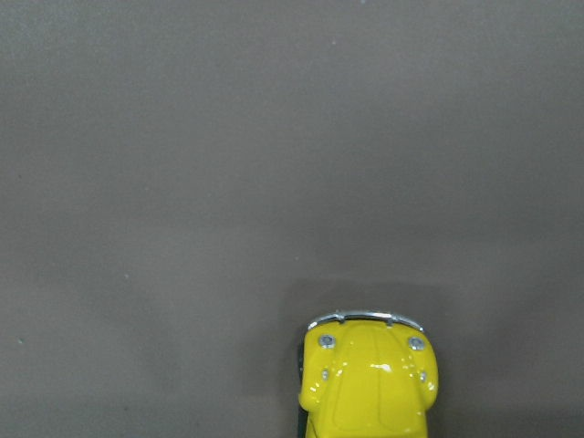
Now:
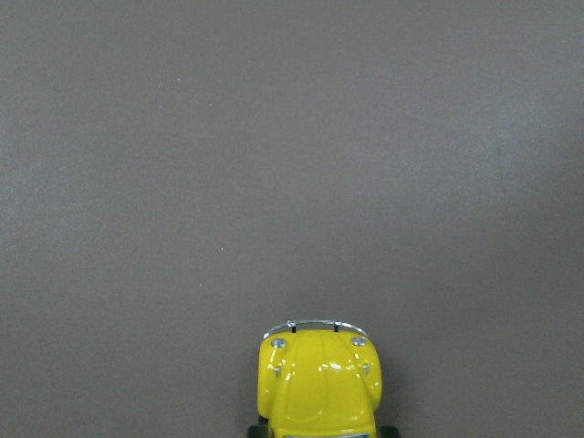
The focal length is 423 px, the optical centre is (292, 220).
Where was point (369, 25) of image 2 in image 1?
out of view
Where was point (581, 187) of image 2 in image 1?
out of view
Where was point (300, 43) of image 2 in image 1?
out of view
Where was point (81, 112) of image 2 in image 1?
out of view
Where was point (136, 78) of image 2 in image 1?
out of view
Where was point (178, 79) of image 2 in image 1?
out of view
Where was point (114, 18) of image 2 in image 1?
out of view
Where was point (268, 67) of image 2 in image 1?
out of view
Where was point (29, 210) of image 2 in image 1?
out of view
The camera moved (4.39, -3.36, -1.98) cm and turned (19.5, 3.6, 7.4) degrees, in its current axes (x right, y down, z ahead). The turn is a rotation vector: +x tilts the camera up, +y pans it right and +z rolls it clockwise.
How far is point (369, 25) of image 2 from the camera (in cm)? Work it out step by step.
In image 1: out of view, so can't triangulate
Depth ≈ 25.6 cm
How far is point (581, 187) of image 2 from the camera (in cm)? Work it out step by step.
In image 1: out of view, so can't triangulate
Depth ≈ 24.2 cm
